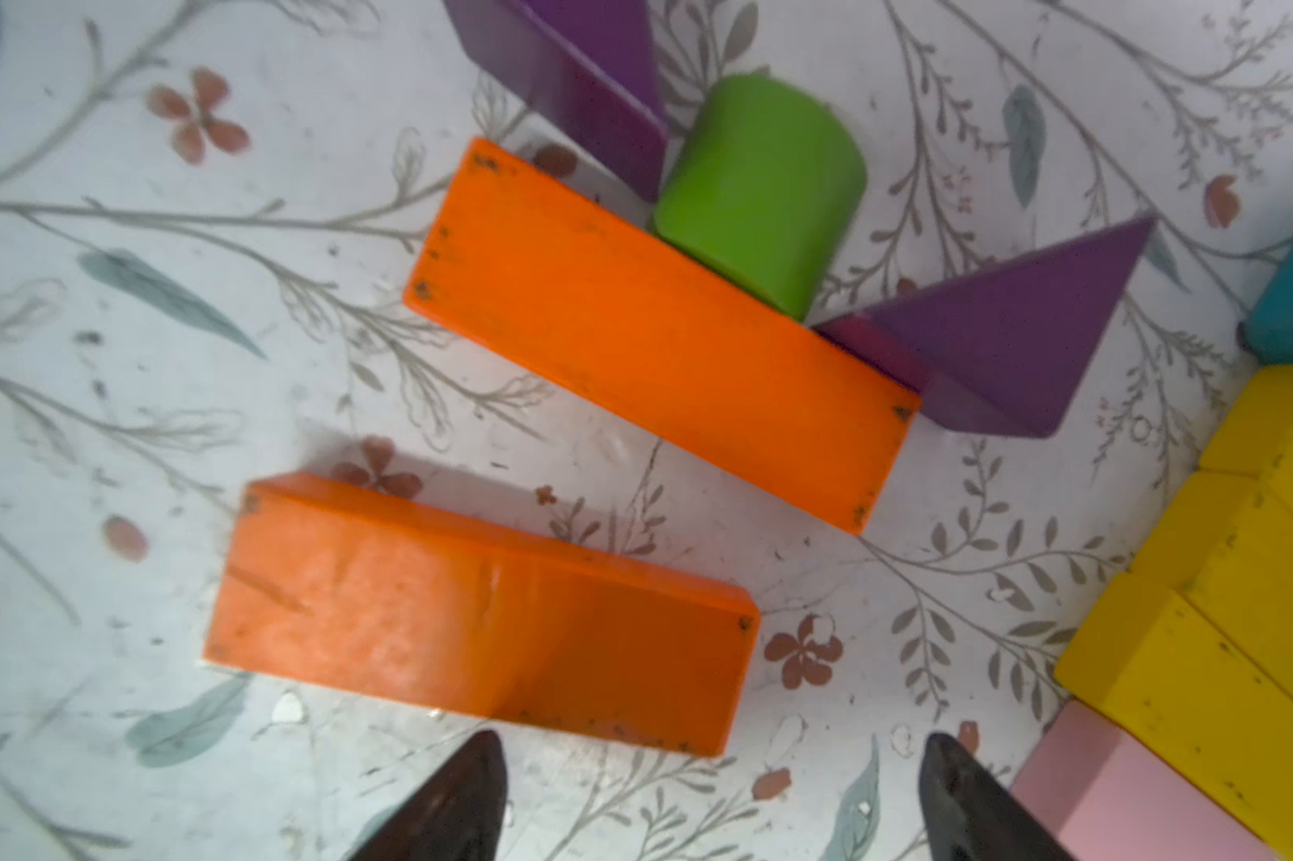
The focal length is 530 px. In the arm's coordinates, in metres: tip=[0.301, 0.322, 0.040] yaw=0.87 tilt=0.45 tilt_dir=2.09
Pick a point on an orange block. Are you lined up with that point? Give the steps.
Orange block: at (384, 598)
Where the gripper would land: (711, 745)
Gap right in the image ~ -0.056 m
Gap up in the image ~ 0.030 m
Image right, in the arm's axes = (cos(yaw), sin(yaw)) = (cos(0.87), sin(0.87)) = (0.645, 0.764)
Image up, in the arm's axes = (-sin(yaw), cos(yaw)) = (-0.764, 0.645)
Move = gap right * image right + gap up * image up = -0.056 * (0.645, 0.764) + 0.030 * (-0.764, 0.645) = (-0.059, -0.023) m
Goal = tip + move = (0.301, 0.322) + (-0.059, -0.023) = (0.242, 0.299) m
Length of the move = sqrt((-0.059)**2 + (-0.023)**2) = 0.063 m
Lined up (within 0.02 m)? 0.063 >= 0.02, so no
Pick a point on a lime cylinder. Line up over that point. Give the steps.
Lime cylinder: at (770, 175)
Where the gripper would land: (711, 745)
Gap right in the image ~ 0.008 m
Gap up in the image ~ 0.097 m
Image right, in the arm's axes = (cos(yaw), sin(yaw)) = (cos(0.87), sin(0.87)) = (0.645, 0.764)
Image up, in the arm's axes = (-sin(yaw), cos(yaw)) = (-0.764, 0.645)
Move = gap right * image right + gap up * image up = 0.008 * (0.645, 0.764) + 0.097 * (-0.764, 0.645) = (-0.069, 0.069) m
Goal = tip + move = (0.301, 0.322) + (-0.069, 0.069) = (0.232, 0.391) m
Length of the move = sqrt((-0.069)**2 + 0.069**2) = 0.098 m
Lined up already (within 0.02 m)? 0.098 >= 0.02, so no
